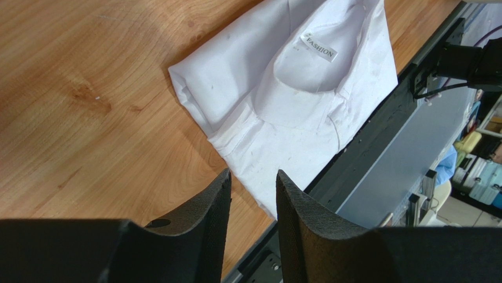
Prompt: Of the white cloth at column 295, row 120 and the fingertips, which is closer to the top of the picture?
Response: the white cloth at column 295, row 120

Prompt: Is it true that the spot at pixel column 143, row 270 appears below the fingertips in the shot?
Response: yes

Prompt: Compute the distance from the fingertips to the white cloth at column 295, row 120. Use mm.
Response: 127 mm

